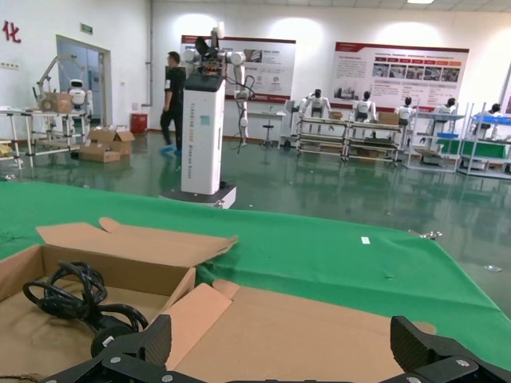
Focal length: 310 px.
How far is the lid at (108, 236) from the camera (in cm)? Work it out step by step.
Real size ≈ 31.0 cm
Endpoints: (40, 227), (220, 253)
Size in pixels = √((220 - 40)² + (253 - 227)²) = 182 px
Distance = focal length · real size / size in pixels = 310 · 31.0 / 182 = 52.8 cm
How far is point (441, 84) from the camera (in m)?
6.256
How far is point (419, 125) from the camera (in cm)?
614.0
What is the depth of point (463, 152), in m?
5.642
